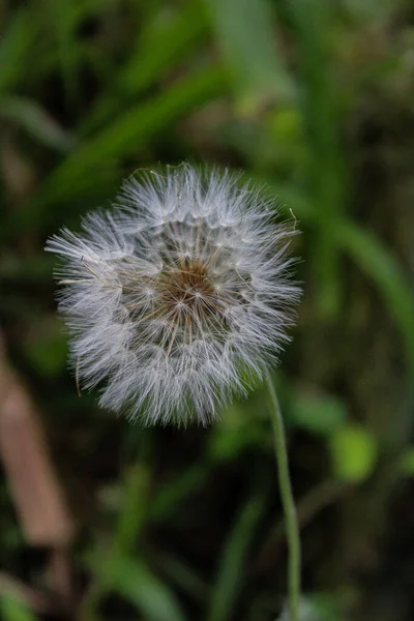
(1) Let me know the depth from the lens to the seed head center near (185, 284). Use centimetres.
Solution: 19.6 cm
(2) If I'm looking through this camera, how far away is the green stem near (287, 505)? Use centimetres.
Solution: 18.5 cm
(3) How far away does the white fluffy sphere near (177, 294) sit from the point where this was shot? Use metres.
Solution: 0.196 m
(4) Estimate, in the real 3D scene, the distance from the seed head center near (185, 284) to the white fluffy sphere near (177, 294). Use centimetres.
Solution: 0.2 cm
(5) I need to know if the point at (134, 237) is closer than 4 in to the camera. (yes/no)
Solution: No
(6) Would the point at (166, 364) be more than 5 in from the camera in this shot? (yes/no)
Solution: Yes
